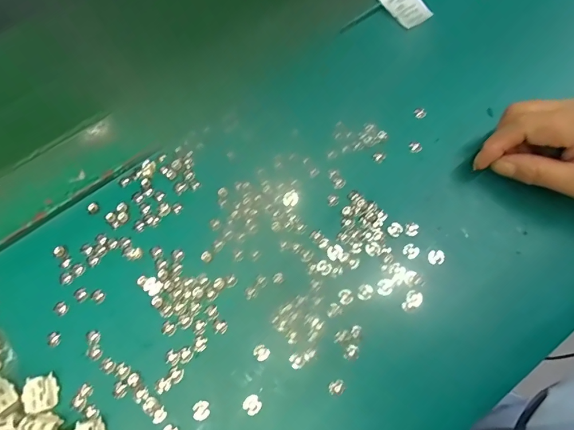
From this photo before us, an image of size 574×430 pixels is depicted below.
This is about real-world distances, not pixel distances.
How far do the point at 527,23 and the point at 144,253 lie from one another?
0.49 meters

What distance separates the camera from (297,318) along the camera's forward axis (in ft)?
0.92

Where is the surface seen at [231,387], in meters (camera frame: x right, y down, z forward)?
(-0.038, 0.118, 0.267)

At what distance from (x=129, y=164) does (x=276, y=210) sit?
12.9 centimetres

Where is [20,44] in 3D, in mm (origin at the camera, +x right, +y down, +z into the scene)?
(-328, -211, 481)

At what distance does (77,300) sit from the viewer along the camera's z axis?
0.949 ft

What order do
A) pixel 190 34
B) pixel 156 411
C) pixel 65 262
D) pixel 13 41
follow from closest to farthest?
pixel 156 411 → pixel 65 262 → pixel 13 41 → pixel 190 34

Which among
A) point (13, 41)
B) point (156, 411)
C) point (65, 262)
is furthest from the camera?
point (13, 41)

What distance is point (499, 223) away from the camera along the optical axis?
0.989 feet

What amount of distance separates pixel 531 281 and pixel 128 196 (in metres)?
0.32

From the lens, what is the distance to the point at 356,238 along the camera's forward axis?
0.30 metres

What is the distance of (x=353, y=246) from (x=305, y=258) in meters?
0.04

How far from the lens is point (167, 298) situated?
0.941ft

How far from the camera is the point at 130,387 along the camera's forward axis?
26.7 centimetres

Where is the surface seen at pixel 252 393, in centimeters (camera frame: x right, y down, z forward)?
(-2.3, 12.1, 26.5)

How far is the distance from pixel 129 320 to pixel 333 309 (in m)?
0.15

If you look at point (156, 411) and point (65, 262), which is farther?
point (65, 262)

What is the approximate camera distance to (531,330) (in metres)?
0.28

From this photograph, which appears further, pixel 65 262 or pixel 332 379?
pixel 65 262

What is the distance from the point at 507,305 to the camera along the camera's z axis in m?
0.28

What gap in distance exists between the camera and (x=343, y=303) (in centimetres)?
28.3

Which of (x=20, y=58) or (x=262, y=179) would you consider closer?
(x=262, y=179)

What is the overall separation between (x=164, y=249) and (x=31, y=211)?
0.11 meters
